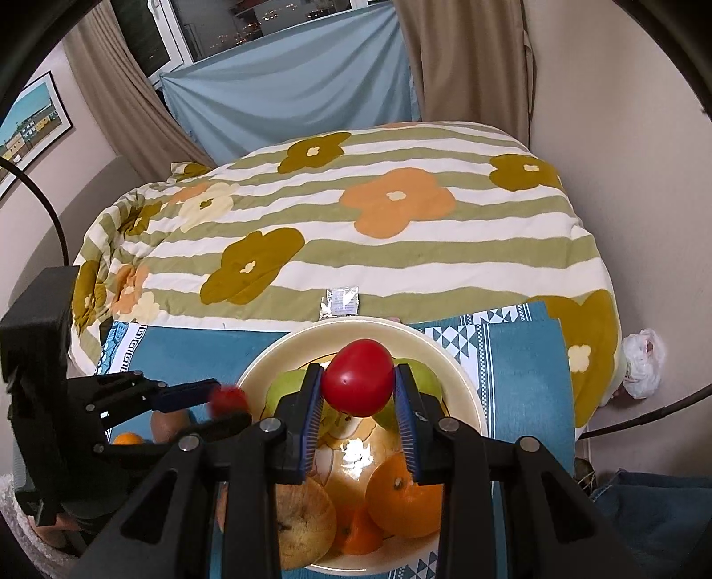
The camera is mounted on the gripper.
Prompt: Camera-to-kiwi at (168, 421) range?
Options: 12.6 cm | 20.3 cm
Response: 20.3 cm

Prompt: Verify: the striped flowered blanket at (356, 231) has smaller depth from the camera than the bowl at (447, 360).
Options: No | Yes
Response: No

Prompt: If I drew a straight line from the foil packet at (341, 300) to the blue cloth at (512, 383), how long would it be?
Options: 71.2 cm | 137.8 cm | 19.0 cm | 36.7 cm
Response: 36.7 cm

